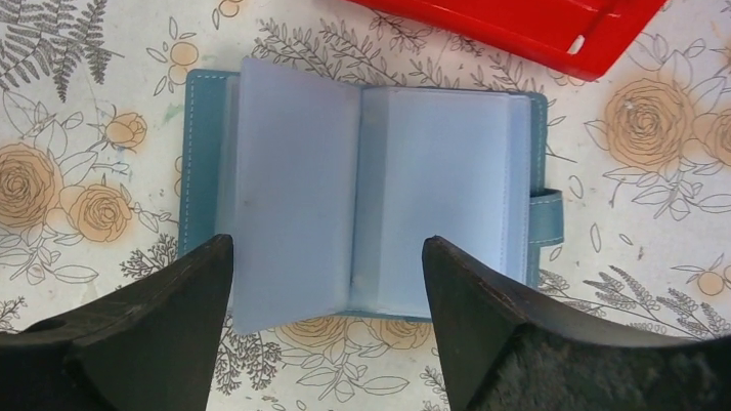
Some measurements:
If you want to line up with the floral-printed table covering, is it a left or a right move?
Options: right | left
-> left
How far should the end effector advance along its axis to be level with the floral-printed table covering?
Options: 59 millimeters | 104 millimeters | 181 millimeters
-> 104 millimeters
If the hand keeps moving straight where it points, how far until the fingertips are level with the red bin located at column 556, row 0?
Options: 33 millimeters | 72 millimeters | 22 millimeters | 48 millimeters
-> 72 millimeters
